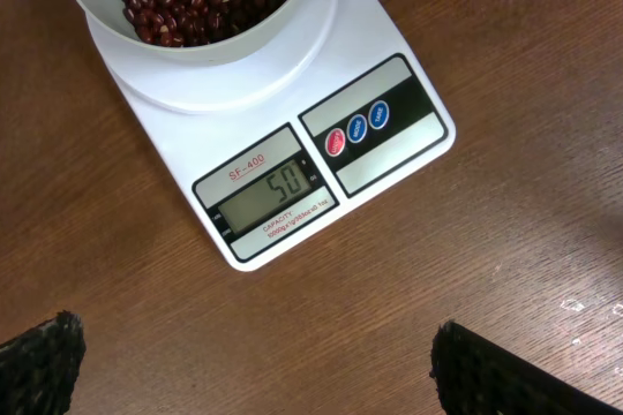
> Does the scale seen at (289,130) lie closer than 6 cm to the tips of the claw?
No
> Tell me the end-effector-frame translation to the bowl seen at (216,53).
2.2 cm left, 6.1 cm up and 11.4 cm forward
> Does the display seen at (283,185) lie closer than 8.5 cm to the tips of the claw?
No
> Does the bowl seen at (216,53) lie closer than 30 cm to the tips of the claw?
Yes
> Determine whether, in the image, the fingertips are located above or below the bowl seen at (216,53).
Below
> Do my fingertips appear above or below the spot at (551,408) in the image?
Above
